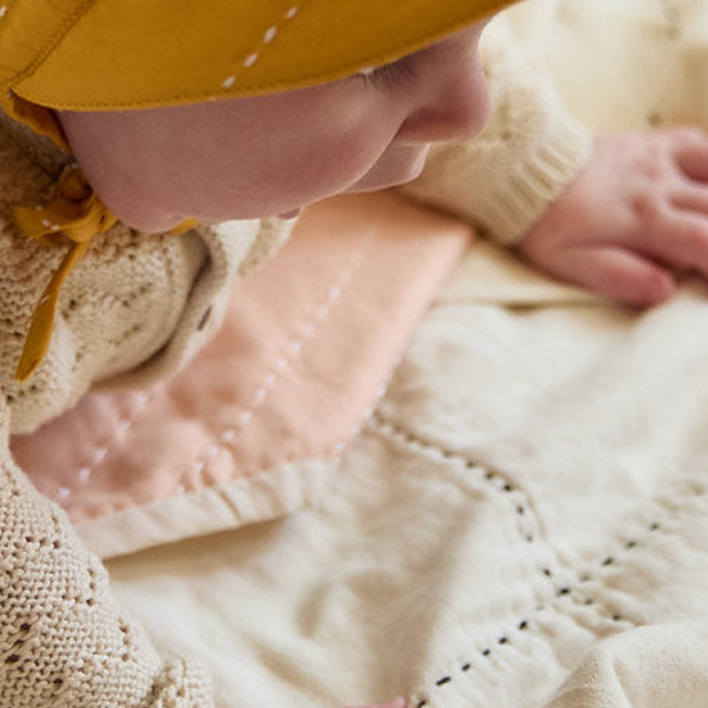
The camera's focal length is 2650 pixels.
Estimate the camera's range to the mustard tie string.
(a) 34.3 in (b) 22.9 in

b

